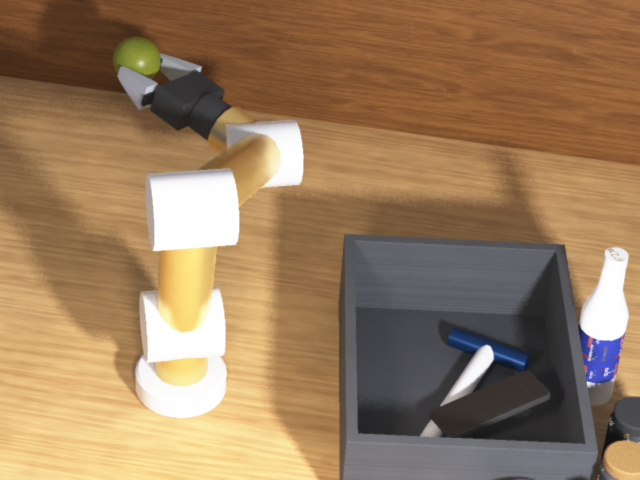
the bottle at x=604, y=327 z distance from camera - 2.39m
the spot at x=538, y=253 distance from viewpoint - 2.54m
the spot at x=217, y=352 camera distance - 2.37m
the spot at x=513, y=32/the spot at x=529, y=406 closer to camera - The spot at x=529, y=406
the phone at x=489, y=405 depth value - 2.38m
camera-to-spot at x=325, y=295 distance - 2.62m
camera range to the spot at x=26, y=154 - 2.84m
the spot at x=243, y=458 distance to camera - 2.36m
